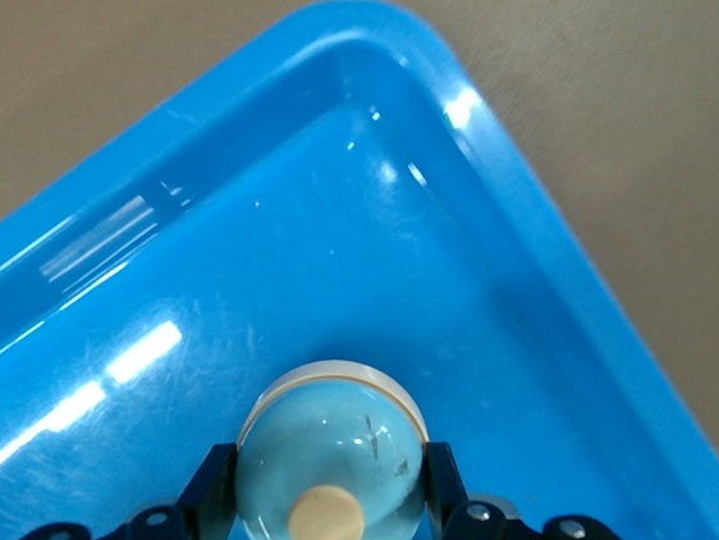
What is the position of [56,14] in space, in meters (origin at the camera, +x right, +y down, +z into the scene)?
(-0.112, -0.094, 0.185)

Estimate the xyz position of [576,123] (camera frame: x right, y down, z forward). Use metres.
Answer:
(0.081, -0.055, 0.186)

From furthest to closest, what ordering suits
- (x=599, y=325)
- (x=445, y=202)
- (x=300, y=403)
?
(x=445, y=202), (x=599, y=325), (x=300, y=403)

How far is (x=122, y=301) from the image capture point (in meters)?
0.186

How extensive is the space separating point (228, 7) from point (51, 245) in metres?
0.106

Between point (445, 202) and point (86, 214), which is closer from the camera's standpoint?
point (86, 214)

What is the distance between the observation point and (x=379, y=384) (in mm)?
147

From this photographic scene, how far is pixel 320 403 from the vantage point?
13.5 centimetres

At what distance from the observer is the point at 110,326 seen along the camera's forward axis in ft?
0.613

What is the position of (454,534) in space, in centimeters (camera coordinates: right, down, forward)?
(2.0, 5.6, 10.3)

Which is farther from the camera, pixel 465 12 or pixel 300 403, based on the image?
pixel 465 12

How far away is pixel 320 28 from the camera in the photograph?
0.499 feet

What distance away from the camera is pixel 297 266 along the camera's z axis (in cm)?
18.6

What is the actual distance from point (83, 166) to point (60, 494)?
0.129 m

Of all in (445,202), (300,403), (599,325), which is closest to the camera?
(300,403)

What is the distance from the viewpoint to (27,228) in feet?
0.496

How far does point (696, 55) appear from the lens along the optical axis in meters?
0.185

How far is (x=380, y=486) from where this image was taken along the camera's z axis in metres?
0.126

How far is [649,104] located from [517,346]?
10.4 cm

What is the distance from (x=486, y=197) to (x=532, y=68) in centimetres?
6.2

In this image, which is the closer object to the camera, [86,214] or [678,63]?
[86,214]

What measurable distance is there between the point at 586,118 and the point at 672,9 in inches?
1.98

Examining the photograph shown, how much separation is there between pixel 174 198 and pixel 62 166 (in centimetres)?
5.2
